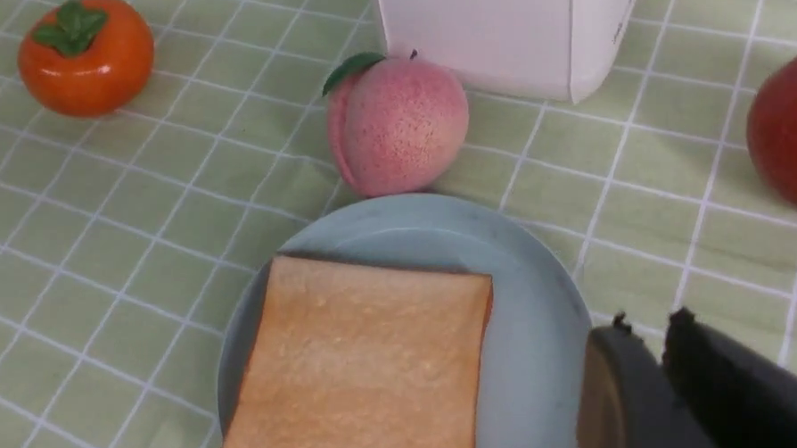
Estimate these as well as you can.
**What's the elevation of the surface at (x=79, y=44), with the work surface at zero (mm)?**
55 mm

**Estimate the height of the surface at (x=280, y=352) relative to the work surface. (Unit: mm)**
30 mm

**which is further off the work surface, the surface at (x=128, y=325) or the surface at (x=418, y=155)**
The surface at (x=418, y=155)

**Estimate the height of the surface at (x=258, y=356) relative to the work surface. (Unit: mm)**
30 mm

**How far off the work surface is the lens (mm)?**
382 mm

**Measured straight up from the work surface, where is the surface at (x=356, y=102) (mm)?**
67 mm

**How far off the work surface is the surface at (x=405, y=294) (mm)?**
27 mm

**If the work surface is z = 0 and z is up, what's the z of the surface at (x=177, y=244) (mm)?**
0 mm

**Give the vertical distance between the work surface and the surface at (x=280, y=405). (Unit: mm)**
32 mm

